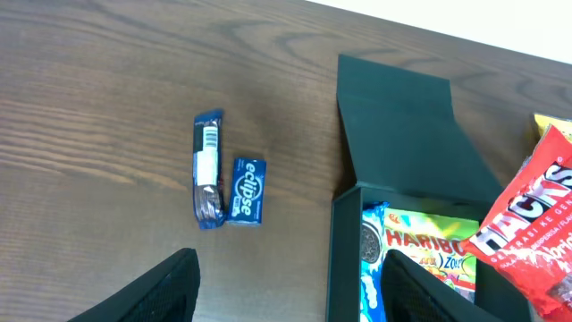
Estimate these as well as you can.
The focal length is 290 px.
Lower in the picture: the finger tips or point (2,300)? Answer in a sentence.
Point (2,300) is lower in the picture.
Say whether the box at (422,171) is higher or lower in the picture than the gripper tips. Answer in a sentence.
The box at (422,171) is higher in the picture.
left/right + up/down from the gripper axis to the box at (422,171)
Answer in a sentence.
Go 15.8 cm to the right and 8.8 cm down.
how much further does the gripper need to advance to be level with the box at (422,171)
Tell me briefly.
Roughly 22.9 cm ahead of the tips.
